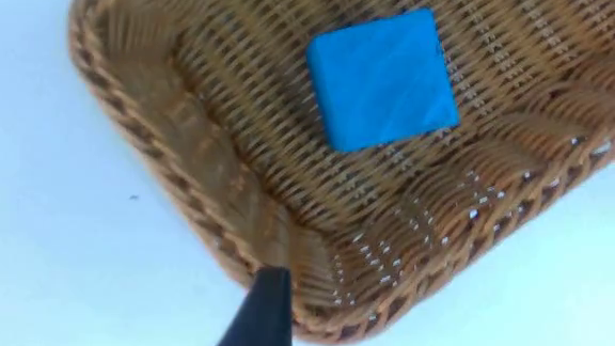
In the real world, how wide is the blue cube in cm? 5 cm
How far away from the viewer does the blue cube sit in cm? 27 cm
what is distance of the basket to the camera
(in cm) 29 cm
